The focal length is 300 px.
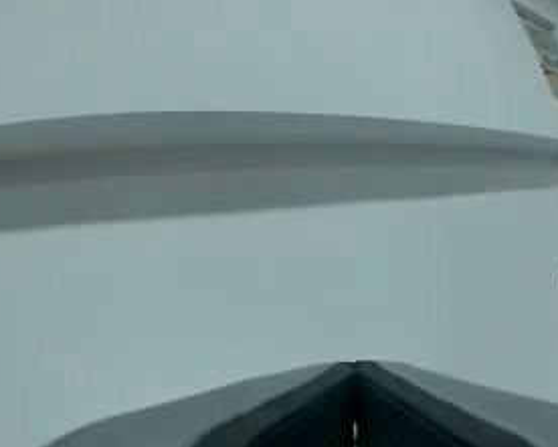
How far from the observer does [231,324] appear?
0.65 metres

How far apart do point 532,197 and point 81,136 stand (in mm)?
1424

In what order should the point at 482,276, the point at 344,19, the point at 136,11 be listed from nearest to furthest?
the point at 136,11
the point at 344,19
the point at 482,276

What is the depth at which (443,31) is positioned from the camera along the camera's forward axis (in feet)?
2.50

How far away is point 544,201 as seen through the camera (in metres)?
0.94

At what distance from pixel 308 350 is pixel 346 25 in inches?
31.26

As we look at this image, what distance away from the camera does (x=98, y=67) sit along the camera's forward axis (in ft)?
1.74

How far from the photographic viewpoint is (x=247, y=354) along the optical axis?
640 millimetres

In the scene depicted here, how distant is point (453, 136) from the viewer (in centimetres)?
76.4

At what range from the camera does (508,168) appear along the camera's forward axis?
0.92 metres

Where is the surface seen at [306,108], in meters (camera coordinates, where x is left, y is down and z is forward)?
(-0.049, -0.233, 0.594)

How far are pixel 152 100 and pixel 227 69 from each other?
0.15 metres

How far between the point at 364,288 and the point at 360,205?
213mm

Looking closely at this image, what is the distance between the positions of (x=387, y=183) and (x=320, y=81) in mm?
335

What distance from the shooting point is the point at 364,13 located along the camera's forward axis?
69.7 centimetres

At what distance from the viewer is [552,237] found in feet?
2.99

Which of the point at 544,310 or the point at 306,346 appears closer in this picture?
the point at 306,346

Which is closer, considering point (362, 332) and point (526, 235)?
point (362, 332)

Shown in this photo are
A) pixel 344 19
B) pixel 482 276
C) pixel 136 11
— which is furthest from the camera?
pixel 482 276

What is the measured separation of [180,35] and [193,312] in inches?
22.21

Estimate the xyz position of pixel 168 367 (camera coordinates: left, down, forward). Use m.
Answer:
(0.236, 0.292, 0.608)

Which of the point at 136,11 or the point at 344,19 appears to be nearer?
the point at 136,11

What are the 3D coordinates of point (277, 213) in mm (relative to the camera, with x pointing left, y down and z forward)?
(3, -23, 715)
